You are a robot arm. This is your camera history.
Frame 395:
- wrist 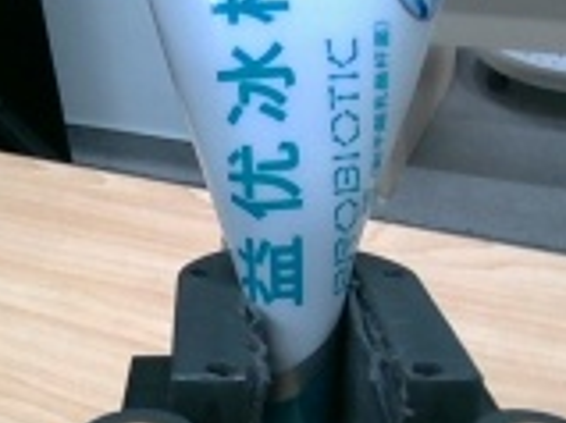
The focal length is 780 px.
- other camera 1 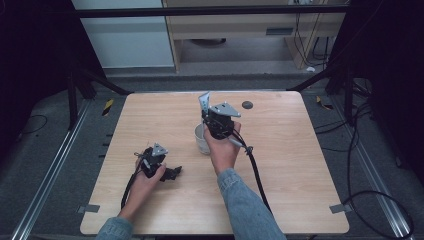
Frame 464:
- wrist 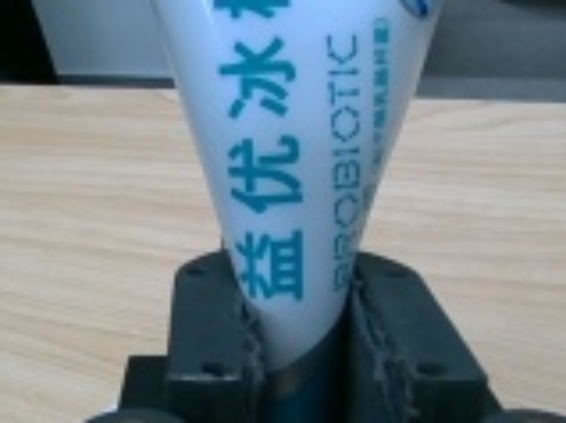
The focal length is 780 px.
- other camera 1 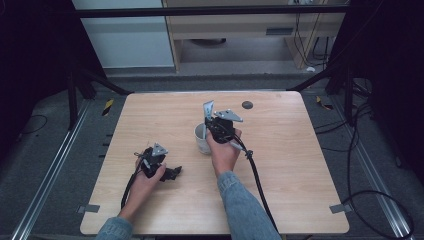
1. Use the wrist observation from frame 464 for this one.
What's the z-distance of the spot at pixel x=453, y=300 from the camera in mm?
280
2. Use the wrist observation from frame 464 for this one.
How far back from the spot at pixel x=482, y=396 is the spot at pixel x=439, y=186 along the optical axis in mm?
259
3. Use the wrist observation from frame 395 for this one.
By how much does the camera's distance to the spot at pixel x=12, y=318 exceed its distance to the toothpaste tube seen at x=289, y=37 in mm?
306
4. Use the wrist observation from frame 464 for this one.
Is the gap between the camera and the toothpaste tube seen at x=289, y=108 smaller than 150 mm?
Yep.
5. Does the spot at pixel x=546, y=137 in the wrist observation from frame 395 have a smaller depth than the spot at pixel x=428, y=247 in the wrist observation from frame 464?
Nope.
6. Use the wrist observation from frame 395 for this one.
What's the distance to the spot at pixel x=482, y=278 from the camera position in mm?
395
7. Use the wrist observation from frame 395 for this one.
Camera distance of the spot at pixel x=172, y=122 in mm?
1695
